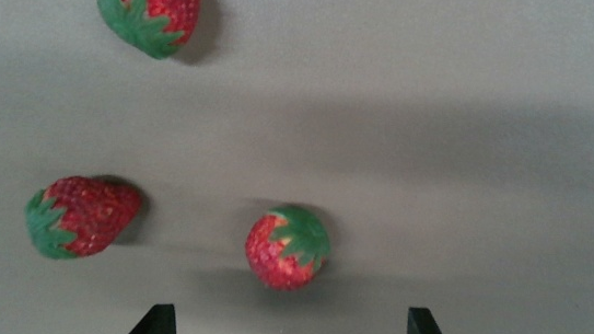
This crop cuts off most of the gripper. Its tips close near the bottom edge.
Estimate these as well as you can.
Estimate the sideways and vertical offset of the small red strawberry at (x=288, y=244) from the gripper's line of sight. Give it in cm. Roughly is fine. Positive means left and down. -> +0, -3
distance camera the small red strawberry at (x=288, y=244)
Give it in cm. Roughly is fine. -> 16
